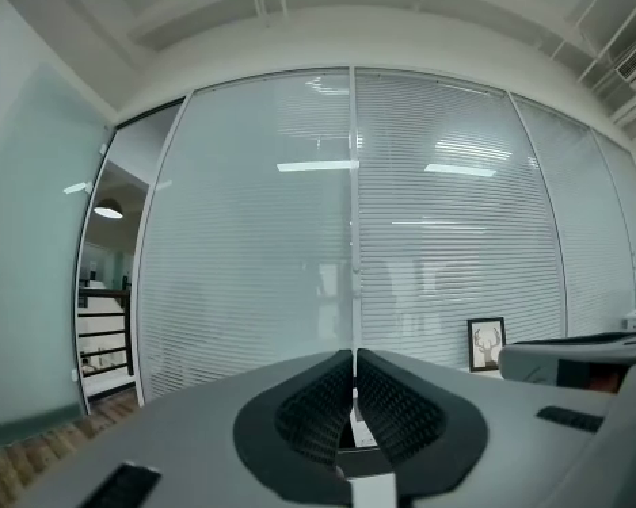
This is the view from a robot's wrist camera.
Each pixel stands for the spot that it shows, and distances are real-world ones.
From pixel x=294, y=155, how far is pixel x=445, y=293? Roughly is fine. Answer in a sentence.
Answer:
I get 91 centimeters.
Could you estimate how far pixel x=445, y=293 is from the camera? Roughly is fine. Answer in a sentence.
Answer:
Pixel x=445, y=293 sits about 71 centimeters away.
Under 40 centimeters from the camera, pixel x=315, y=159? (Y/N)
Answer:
N.
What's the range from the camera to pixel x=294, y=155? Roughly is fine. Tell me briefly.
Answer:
92 centimeters, roughly.
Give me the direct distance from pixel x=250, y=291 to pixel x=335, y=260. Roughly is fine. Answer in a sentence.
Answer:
It comes to 37 centimeters.
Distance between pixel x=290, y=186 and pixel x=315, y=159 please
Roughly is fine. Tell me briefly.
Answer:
Straight line: 17 centimeters.
